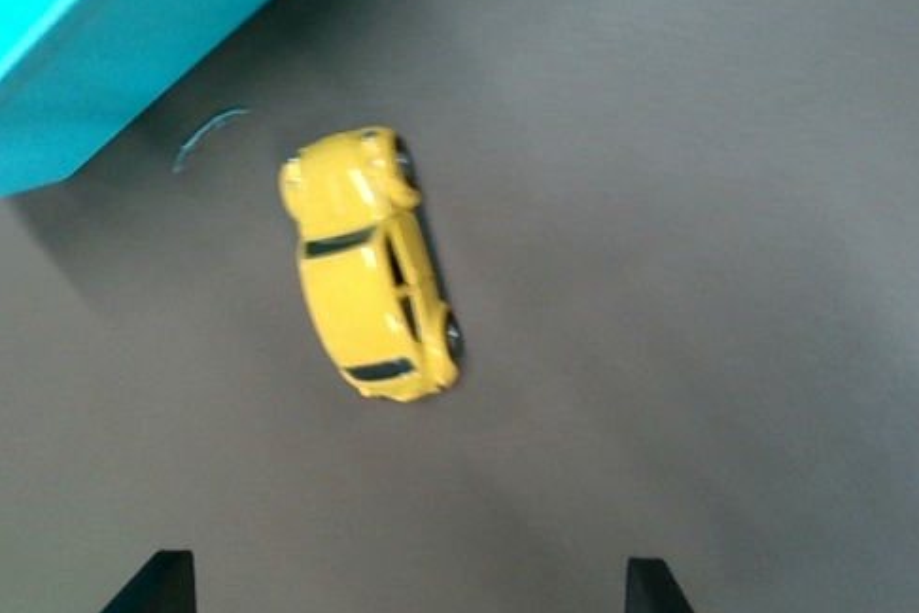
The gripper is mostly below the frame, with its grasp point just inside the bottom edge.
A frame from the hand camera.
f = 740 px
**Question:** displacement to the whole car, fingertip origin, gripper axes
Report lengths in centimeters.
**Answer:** left 2.0, up 7.2 and forward 10.2

